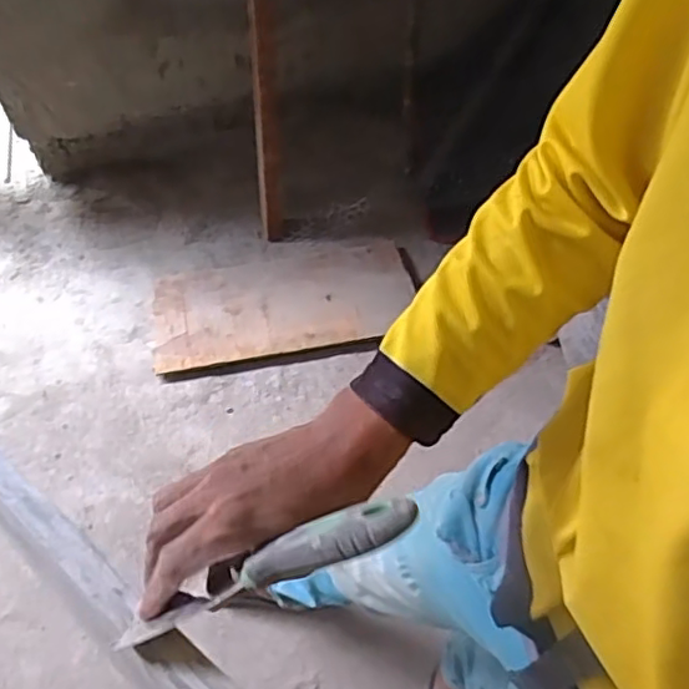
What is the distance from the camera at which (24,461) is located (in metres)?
1.28

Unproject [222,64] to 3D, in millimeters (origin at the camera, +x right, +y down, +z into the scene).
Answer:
(-278, -630, 1499)

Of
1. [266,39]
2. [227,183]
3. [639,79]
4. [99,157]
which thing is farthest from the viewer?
[227,183]

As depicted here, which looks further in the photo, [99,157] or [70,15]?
[99,157]

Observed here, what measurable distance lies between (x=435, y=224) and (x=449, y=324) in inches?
44.79

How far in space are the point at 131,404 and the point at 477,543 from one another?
0.94m

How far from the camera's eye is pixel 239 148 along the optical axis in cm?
171.6

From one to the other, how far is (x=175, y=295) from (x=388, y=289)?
45.1 cm

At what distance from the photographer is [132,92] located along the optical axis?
147.0cm

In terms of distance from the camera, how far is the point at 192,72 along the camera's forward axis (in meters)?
1.49

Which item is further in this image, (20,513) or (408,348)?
(20,513)

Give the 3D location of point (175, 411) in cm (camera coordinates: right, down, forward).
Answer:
(-34.1, 12.9, 135.8)

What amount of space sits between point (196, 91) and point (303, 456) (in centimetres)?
135.6

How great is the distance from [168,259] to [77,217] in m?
0.25

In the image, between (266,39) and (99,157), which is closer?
(266,39)

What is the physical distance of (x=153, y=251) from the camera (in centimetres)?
150.3

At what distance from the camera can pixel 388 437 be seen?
15.97 inches

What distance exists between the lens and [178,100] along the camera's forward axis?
1541 mm

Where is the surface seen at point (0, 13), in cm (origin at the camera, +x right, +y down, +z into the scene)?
(-62.9, -60.5, 117.8)

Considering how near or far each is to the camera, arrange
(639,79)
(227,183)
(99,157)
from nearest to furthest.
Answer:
(639,79)
(99,157)
(227,183)

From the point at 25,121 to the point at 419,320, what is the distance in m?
1.29

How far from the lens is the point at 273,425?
137.6cm

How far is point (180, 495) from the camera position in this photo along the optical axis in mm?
404
